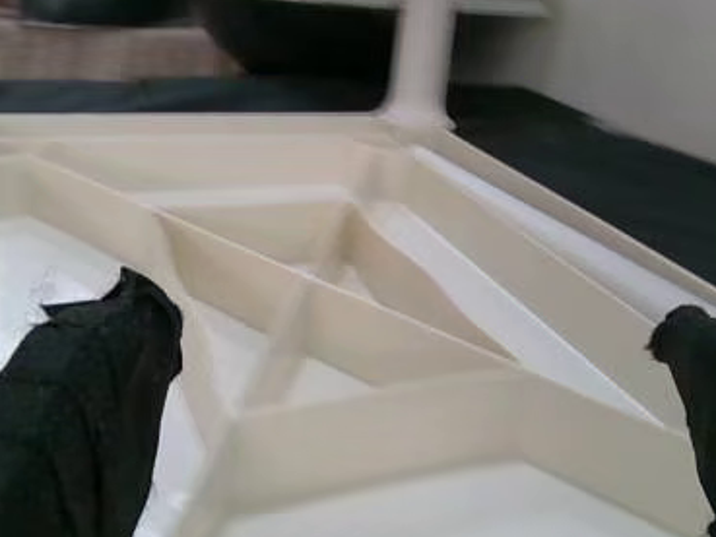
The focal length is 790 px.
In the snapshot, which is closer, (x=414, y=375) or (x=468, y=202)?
(x=414, y=375)

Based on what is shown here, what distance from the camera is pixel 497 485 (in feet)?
0.857

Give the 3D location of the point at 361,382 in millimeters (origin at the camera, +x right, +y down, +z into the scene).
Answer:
(2, 43, 307)

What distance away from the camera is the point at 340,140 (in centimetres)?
53.3

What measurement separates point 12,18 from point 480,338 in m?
0.957

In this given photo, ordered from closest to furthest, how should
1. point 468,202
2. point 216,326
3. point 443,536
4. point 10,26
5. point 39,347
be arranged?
point 39,347 < point 443,536 < point 216,326 < point 468,202 < point 10,26

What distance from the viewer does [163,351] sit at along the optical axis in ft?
0.330

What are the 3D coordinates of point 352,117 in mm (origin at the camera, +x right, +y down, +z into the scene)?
(-3, -110, 573)

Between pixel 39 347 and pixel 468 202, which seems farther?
pixel 468 202

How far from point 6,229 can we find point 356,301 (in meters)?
0.181

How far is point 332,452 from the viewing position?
9.73 inches

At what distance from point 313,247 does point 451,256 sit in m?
0.075

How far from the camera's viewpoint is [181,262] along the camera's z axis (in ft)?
1.160

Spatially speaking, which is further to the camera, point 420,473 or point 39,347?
point 420,473

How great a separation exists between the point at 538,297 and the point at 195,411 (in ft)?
0.597

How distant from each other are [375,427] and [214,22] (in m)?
0.718

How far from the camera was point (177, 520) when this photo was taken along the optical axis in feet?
0.686

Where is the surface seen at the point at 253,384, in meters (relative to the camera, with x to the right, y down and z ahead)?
(-0.033, 0.037, 0.258)

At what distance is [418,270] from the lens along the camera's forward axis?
0.358 meters

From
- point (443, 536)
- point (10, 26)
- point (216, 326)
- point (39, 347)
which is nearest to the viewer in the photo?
point (39, 347)

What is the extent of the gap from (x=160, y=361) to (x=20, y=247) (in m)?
0.294

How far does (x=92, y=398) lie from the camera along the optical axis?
0.077 m

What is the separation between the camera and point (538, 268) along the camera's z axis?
1.267 ft
